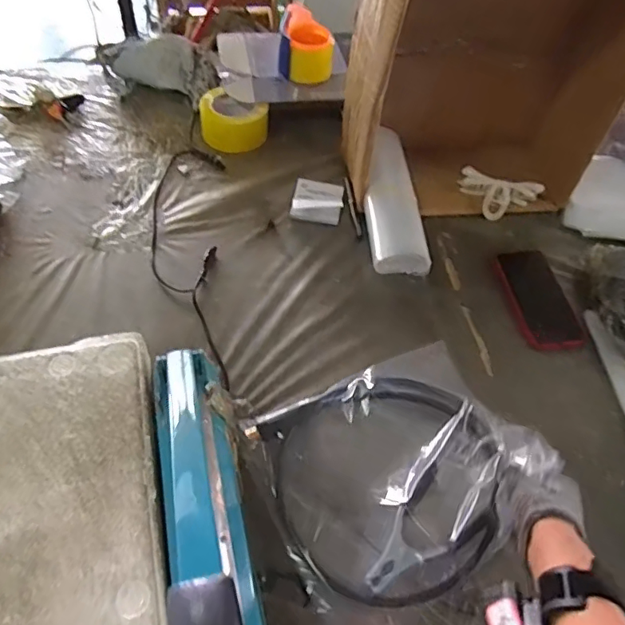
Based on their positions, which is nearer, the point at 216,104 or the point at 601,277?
the point at 601,277

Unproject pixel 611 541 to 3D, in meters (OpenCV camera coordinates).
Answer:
(0.320, 0.246, 0.570)

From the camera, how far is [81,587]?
433 millimetres

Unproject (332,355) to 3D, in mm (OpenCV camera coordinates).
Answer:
(25, 56, 672)

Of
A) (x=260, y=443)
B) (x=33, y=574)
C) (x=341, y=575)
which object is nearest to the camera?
(x=33, y=574)

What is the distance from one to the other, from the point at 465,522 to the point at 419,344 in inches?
9.30

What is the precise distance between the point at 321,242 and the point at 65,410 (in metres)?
0.43

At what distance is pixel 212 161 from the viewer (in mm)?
890

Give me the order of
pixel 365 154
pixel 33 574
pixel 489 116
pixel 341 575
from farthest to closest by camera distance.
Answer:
pixel 489 116, pixel 365 154, pixel 341 575, pixel 33 574

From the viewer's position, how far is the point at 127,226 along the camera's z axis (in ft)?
2.58

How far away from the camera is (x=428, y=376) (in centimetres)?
64.9

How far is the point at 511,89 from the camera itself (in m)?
0.87

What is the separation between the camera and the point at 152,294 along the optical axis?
0.71 m

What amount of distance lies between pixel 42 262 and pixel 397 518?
0.58 metres

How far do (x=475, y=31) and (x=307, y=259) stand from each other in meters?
0.44

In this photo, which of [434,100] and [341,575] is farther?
[434,100]

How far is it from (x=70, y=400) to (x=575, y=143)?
0.81m

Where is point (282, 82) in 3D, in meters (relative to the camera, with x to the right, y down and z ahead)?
(-0.057, -0.420, 0.968)

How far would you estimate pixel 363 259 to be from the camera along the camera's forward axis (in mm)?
778

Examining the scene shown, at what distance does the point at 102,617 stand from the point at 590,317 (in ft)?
2.27

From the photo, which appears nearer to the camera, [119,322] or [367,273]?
[119,322]

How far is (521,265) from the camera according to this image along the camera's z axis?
80.6 cm

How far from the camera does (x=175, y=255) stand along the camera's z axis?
75.5cm
